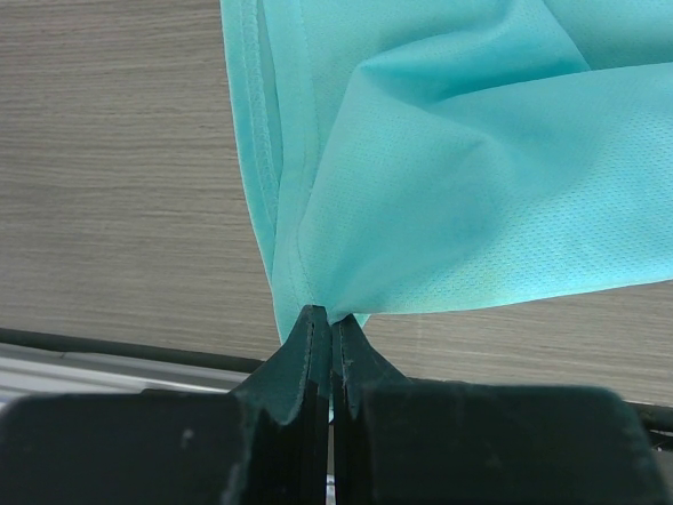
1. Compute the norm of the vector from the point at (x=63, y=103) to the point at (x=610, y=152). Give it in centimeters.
26.2 cm.
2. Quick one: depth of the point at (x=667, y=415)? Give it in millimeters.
278 mm.
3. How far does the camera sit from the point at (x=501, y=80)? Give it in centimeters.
17.9 cm.
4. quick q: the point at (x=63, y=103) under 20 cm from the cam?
No.
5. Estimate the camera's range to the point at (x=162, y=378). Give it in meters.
0.366 m.
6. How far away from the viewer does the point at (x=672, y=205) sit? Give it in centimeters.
15.4 cm.
